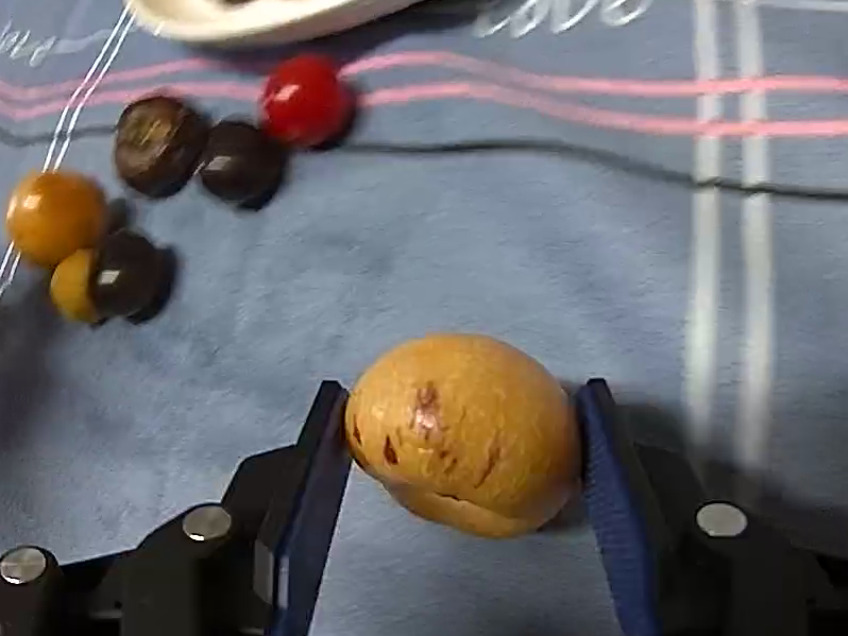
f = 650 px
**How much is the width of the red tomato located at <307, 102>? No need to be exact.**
32 mm

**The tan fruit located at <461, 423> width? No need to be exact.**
41 mm

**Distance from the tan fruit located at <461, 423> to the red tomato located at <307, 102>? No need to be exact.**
143 mm

